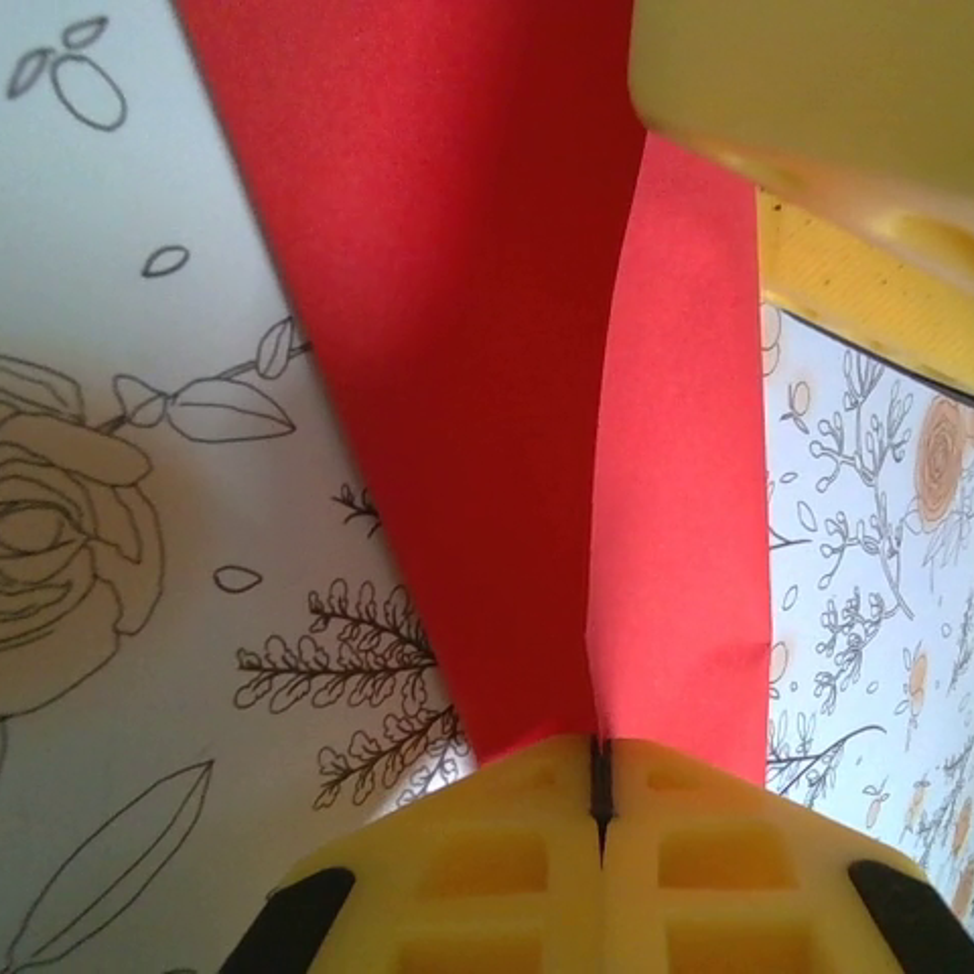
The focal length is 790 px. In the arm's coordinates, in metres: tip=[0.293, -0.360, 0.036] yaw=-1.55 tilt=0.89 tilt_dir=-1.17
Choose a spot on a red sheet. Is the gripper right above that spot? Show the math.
Red sheet: at (441, 153)
Going straight down, the gripper lands at: (495, 732)
Error right in the image ≈ -0.014 m
Error up in the image ≈ 0.068 m
Image right, in the arm's axes = (cos(yaw), sin(yaw)) = (cos(-1.55), sin(-1.55)) = (0.021, -1.000)
Image up, in the arm's axes = (-sin(yaw), cos(yaw)) = (1.000, 0.021)
Move = error right × image right + error up × image up = -0.014 × (0.021, -1.000) + 0.068 × (1.000, 0.021) = (0.068, 0.015) m
New position = tip + move = (0.293, -0.360) + (0.068, 0.015) = (0.361, -0.345) m
Distance to move = √(0.068² + 0.015²) = 0.070 m
Lined up (within 0.02 m)? 0.070 ≥ 0.02, so no
